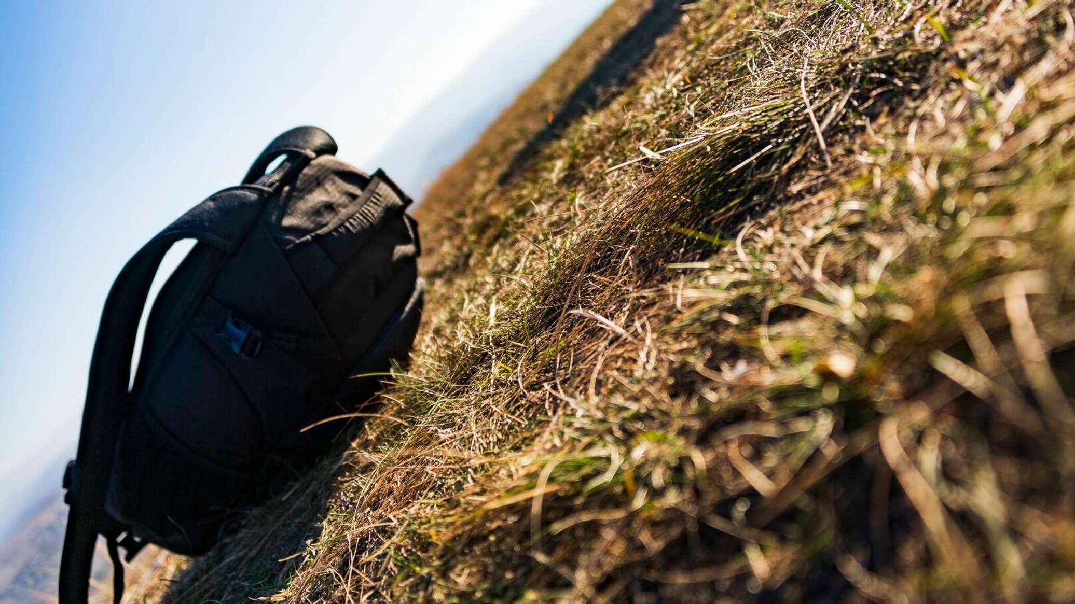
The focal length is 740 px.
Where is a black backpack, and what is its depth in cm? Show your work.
Pixel: (240, 352)
Endpoints: (59, 598), (375, 172)
Apparent size = sqrt((375 - 59)^2 + (598 - 172)^2) = 530 px
Actual size ≈ 51.0 cm
Distance = focal length * actual size / apparent size = 740 * 51.0 / 530 = 71.2 cm
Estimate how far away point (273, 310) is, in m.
0.707
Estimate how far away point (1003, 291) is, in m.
0.321
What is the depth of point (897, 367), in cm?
33.3
